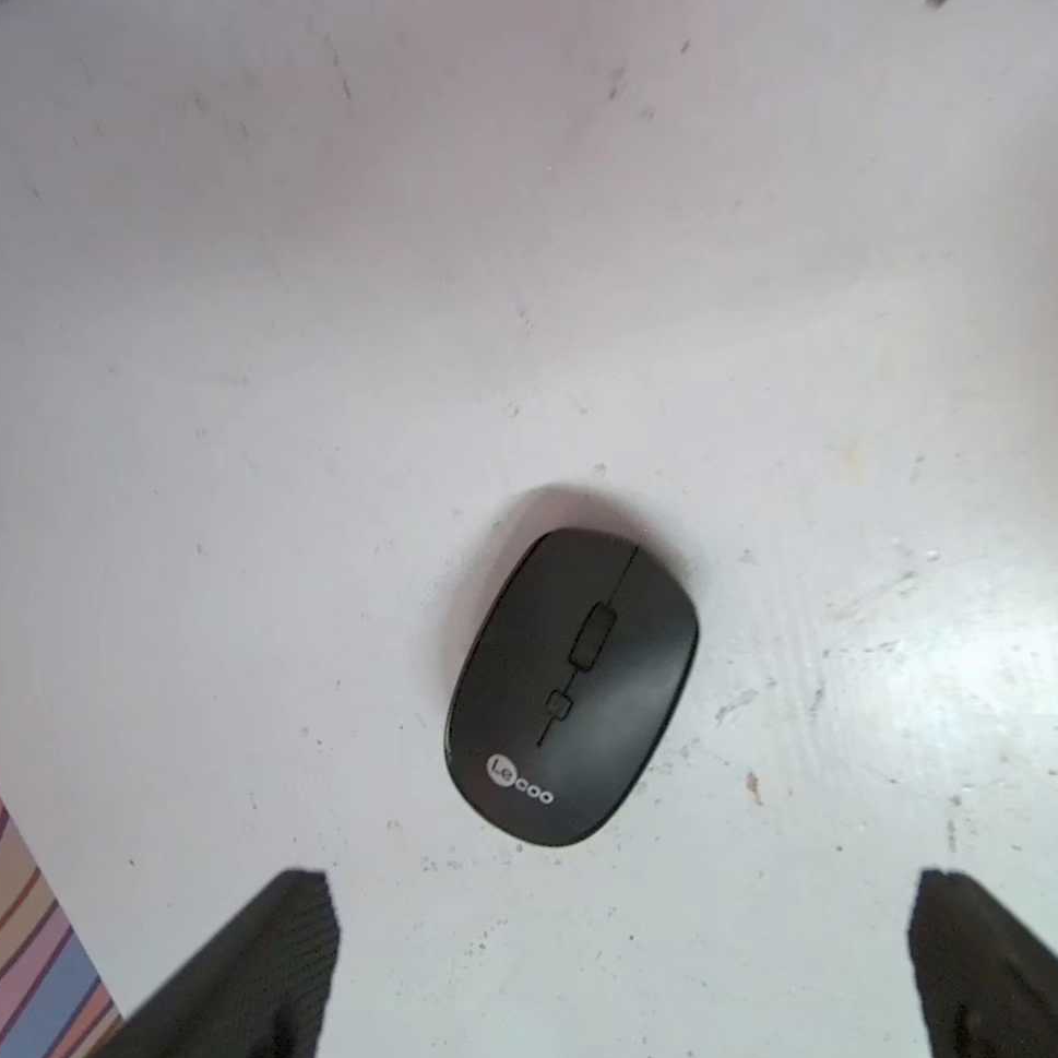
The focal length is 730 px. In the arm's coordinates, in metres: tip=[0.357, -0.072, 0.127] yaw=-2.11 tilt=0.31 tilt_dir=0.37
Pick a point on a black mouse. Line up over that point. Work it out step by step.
Black mouse: pixel (572, 678)
Spot straight below the gripper: (719, 574)
Error right in the image ≈ -0.036 m
Error up in the image ≈ -0.022 m
Image right, in the arm's axes = (cos(yaw), sin(yaw)) = (cos(-2.11), sin(-2.11)) = (-0.513, -0.858)
Image up, in the arm's axes = (-sin(yaw), cos(yaw)) = (0.858, -0.513)
Move = error right * image right + error up * image up = -0.036 * (-0.513, -0.858) + (-0.022) * (0.858, -0.513) = (0.000, 0.042) m
New position = tip + move = (0.357, -0.072) + (0.000, 0.042) = (0.357, -0.030) m
Length of the move = sqrt(0.000^2 + 0.042^2) = 0.042 m
Lined up before the move (within 0.02 m)? 0.042 >= 0.02, so no
